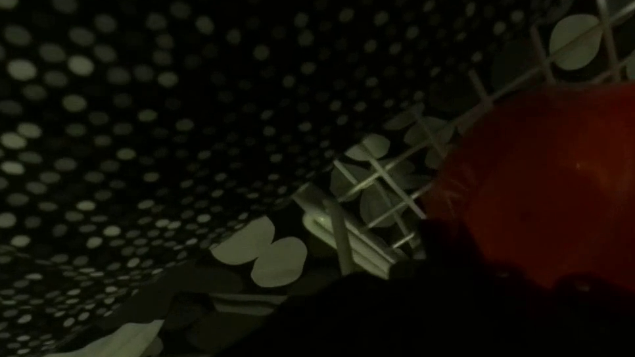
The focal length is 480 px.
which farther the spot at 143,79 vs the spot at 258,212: the spot at 258,212
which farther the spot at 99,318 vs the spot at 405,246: the spot at 405,246
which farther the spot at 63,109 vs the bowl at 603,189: the bowl at 603,189
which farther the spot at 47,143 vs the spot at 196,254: the spot at 196,254
